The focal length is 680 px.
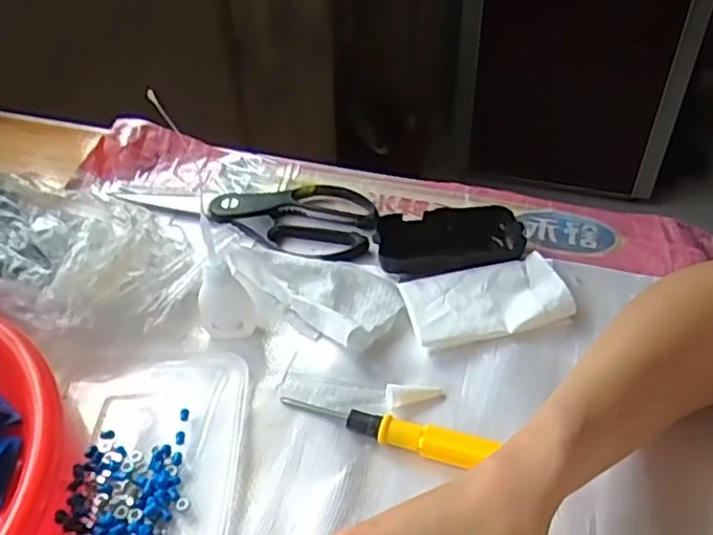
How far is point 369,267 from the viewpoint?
505 millimetres

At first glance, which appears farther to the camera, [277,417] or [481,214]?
[481,214]

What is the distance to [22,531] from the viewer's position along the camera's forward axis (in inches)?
14.25

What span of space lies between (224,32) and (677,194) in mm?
1721

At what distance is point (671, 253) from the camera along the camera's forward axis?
534mm

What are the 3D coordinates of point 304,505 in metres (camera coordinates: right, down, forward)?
(-0.029, 0.132, 0.371)

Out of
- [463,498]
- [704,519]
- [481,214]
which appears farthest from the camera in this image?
[481,214]

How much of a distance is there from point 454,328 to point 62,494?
0.25 metres

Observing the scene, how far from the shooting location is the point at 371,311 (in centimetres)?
46.7

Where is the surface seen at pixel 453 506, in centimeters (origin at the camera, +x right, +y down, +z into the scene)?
(3.9, 9.4, 26.0)

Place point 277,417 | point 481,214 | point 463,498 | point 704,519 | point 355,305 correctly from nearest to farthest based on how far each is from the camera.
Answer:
1. point 463,498
2. point 704,519
3. point 277,417
4. point 355,305
5. point 481,214

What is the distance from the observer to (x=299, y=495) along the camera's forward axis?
375mm

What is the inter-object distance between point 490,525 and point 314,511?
5.63 inches

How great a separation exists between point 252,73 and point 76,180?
1105 mm

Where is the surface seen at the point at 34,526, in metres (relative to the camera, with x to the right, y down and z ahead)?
(-0.169, 0.136, 0.364)

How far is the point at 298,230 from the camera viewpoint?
545mm

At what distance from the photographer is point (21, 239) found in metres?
0.47

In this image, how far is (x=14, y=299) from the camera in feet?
1.47

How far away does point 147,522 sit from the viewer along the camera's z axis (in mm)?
360

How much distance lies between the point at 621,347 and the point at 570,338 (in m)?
0.11

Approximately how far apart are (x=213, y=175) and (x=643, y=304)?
0.39 meters

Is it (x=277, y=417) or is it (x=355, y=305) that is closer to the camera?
(x=277, y=417)

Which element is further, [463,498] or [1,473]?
[1,473]
